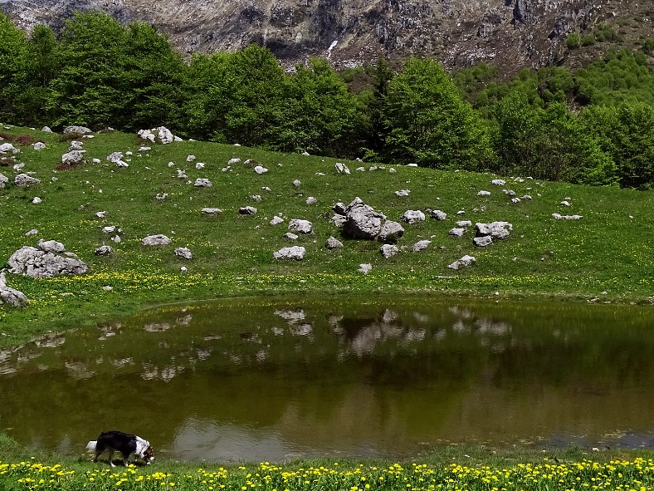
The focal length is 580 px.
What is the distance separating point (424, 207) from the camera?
50.7 meters

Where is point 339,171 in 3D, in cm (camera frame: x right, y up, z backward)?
(144, 742, -5861)

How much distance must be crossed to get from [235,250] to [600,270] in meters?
27.0

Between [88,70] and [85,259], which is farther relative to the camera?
[88,70]

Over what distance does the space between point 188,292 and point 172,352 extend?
11.4 metres

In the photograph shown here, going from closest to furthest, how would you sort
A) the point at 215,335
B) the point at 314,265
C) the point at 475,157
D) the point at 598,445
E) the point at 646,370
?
the point at 598,445 → the point at 646,370 → the point at 215,335 → the point at 314,265 → the point at 475,157

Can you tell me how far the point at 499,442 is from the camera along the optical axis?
54.8 ft

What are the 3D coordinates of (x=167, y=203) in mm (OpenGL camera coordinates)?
(-13656, 3708, -53792)

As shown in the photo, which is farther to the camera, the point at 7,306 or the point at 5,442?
the point at 7,306

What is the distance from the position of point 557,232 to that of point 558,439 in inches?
1237

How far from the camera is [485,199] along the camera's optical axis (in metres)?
51.2

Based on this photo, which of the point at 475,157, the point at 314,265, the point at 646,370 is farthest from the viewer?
the point at 475,157

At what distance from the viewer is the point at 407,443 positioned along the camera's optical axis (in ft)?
56.4

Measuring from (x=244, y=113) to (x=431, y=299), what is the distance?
1961 inches

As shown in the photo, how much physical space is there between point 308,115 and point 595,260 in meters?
48.7

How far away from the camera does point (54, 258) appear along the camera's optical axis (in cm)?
4139

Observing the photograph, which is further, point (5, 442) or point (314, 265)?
point (314, 265)

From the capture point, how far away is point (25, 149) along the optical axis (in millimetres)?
62431

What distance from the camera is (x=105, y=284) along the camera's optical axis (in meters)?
39.8

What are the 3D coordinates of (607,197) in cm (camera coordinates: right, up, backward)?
(2593, 443, -5063)

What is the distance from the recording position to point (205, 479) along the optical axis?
14.3 meters

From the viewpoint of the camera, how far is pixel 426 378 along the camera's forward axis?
74.9ft

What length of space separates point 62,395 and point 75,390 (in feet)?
1.80
